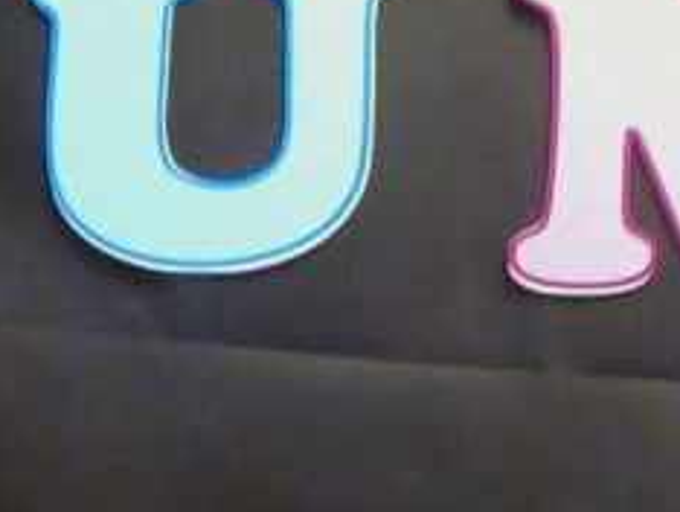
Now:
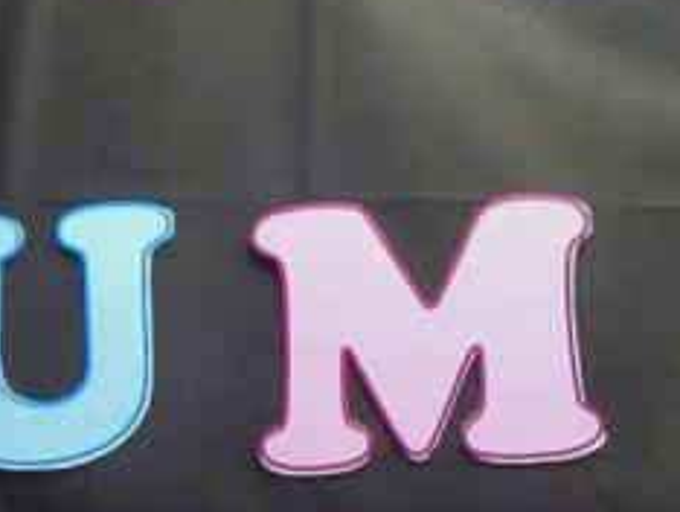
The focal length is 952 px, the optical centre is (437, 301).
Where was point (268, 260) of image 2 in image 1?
[535, 10]
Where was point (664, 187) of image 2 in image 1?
out of view
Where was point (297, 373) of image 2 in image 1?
[567, 158]
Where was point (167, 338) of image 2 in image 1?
[393, 105]
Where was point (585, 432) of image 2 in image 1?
out of view
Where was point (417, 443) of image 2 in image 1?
out of view
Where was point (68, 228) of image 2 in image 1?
out of view
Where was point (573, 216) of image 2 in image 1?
out of view
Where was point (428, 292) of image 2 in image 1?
out of view
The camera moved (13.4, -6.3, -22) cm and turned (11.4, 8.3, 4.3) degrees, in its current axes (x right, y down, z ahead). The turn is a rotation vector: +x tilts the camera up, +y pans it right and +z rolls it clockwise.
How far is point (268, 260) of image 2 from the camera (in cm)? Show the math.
In image 1: (535, 10)
Lens distortion: too large to triangulate
Depth by eye ≈ 100.4 cm
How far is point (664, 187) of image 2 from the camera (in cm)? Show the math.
In image 1: out of view, so can't triangulate
Depth by eye ≈ 104.7 cm
